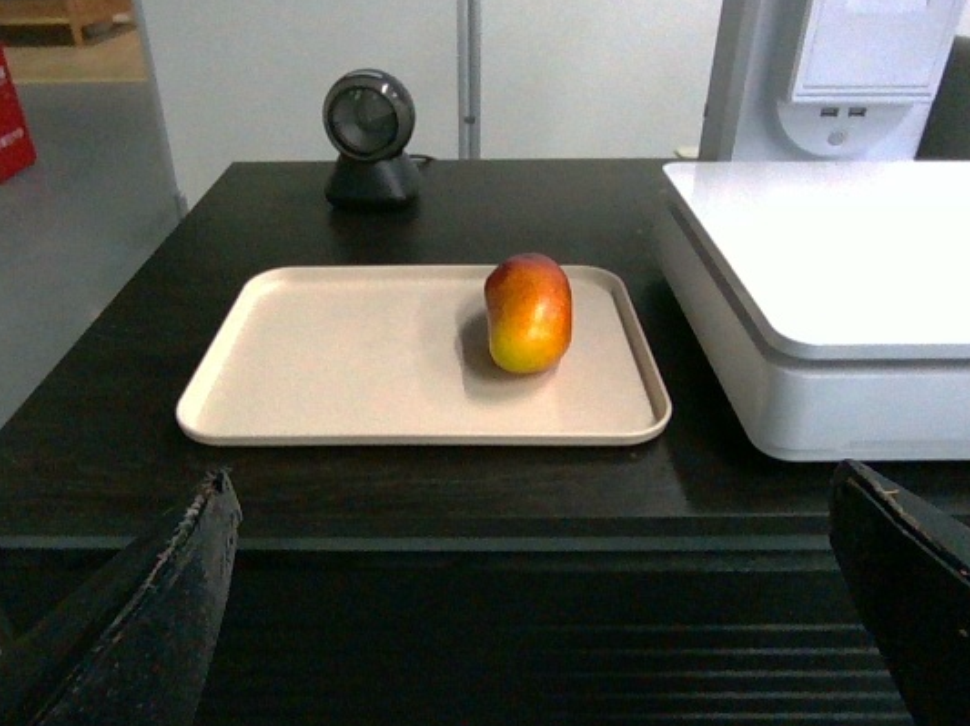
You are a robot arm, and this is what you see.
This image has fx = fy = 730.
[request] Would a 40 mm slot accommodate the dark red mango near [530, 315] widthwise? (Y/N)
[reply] N
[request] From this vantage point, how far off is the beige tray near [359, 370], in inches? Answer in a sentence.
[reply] Looking through the camera, the beige tray near [359, 370] is about 19.7 in away.
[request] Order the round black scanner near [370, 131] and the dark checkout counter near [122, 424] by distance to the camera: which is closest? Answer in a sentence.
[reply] The nearer to the camera, of the round black scanner near [370, 131] and the dark checkout counter near [122, 424], is the dark checkout counter.
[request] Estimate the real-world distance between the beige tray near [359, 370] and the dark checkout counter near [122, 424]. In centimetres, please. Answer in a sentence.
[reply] As the crow flies, the beige tray near [359, 370] to the dark checkout counter near [122, 424] is 15.2 cm.
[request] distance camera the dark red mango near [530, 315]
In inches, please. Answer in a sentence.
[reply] From the lens, the dark red mango near [530, 315] is about 18.6 in away.
